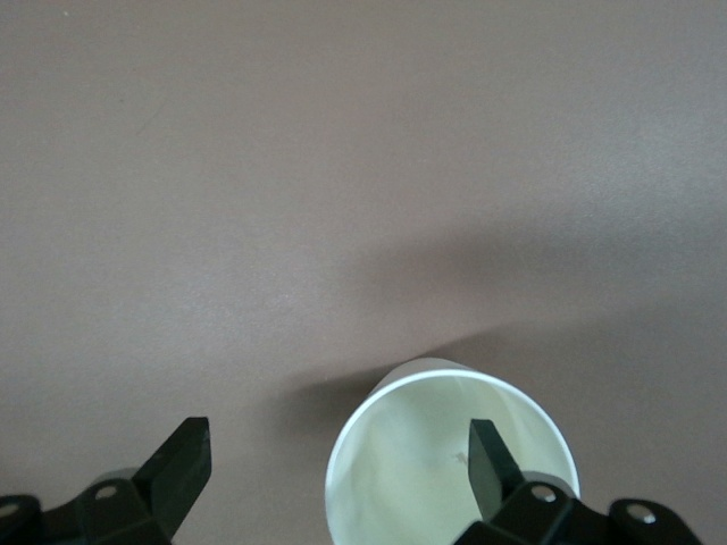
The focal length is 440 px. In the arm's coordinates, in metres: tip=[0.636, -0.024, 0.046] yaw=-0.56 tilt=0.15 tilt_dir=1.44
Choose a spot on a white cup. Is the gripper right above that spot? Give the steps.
White cup: pixel (398, 481)
Spot straight below the gripper: (339, 443)
Offset right in the picture: about 0.022 m
Offset up in the picture: about -0.029 m
Picture right, in the arm's axes = (cos(yaw), sin(yaw)) = (cos(-0.56), sin(-0.56)) = (0.847, -0.531)
Picture up, in the arm's axes = (-sin(yaw), cos(yaw)) = (0.531, 0.847)
Move = offset right * picture right + offset up * picture up = 0.022 * (0.847, -0.531) + (-0.029) * (0.531, 0.847) = (0.003, -0.036) m
Goal = tip + move = (0.636, -0.024) + (0.003, -0.036) = (0.639, -0.060) m
Distance to move = sqrt(0.003^2 + (-0.036)^2) = 0.036 m
Lined up (within 0.02 m)? 0.036 >= 0.02, so no
